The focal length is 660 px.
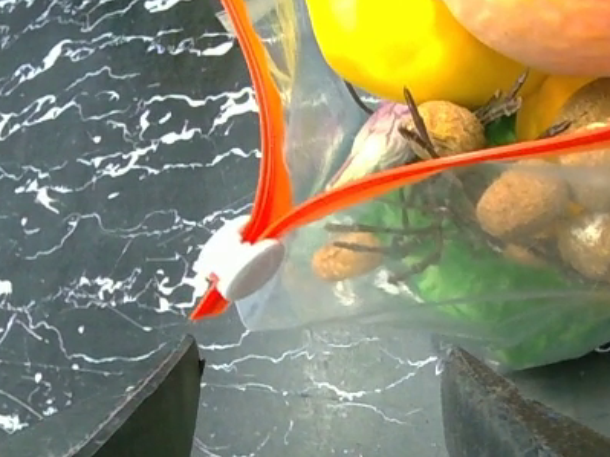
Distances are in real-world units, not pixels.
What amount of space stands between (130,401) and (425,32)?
0.380 ft

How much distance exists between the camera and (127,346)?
0.442 metres

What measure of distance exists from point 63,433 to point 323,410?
0.276 m

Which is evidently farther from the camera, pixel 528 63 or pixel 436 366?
pixel 436 366

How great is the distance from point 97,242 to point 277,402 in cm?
20.1

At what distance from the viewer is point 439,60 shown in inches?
6.73

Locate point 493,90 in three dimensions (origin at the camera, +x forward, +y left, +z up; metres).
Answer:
(0.176, -0.050, 0.036)

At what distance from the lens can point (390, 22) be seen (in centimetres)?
17.2

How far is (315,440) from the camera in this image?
0.354 meters

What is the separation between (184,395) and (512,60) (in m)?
0.115

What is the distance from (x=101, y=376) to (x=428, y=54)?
1.152ft

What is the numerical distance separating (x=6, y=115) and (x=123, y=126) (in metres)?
0.150

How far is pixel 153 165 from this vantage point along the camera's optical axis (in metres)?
0.490

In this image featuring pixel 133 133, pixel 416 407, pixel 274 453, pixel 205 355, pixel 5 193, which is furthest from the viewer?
pixel 5 193

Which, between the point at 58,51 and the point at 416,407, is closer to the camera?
the point at 416,407

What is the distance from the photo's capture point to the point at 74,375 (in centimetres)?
45.5

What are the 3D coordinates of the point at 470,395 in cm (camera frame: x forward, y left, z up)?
(11.6, -3.0, -3.0)

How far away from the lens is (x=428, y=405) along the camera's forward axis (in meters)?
0.331

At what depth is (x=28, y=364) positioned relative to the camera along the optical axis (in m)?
0.481

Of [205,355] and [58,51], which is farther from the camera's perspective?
[58,51]

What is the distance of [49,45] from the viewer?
608 millimetres

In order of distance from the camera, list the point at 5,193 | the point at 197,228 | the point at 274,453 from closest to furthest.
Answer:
the point at 274,453
the point at 197,228
the point at 5,193

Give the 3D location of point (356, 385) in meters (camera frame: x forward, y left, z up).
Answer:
(0.354, -0.028, -0.086)
